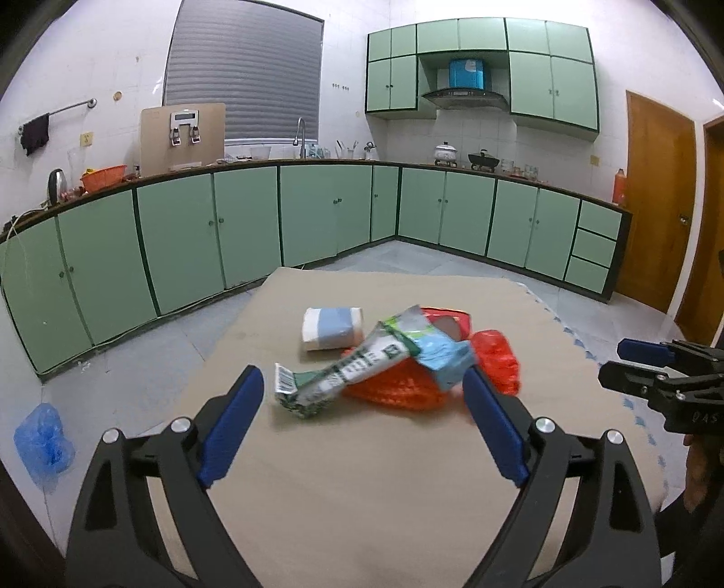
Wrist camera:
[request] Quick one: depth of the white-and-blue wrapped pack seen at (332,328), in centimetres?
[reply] approximately 33.2 centimetres
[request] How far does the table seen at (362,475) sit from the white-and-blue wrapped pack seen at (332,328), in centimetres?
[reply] approximately 17.8 centimetres
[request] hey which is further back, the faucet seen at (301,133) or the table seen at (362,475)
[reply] the faucet
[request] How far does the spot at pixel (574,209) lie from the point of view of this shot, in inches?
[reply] approximately 62.9 inches
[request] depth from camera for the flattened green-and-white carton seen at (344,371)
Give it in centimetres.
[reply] approximately 24.9 centimetres
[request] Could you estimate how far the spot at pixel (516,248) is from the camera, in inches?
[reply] approximately 80.3 inches
